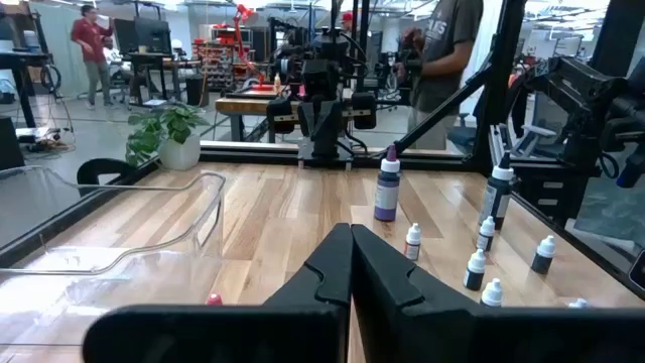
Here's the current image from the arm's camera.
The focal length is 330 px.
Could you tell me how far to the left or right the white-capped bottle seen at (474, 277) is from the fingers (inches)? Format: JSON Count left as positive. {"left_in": -6.5}
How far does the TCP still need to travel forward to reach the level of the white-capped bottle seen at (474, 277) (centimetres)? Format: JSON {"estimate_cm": 22.9}
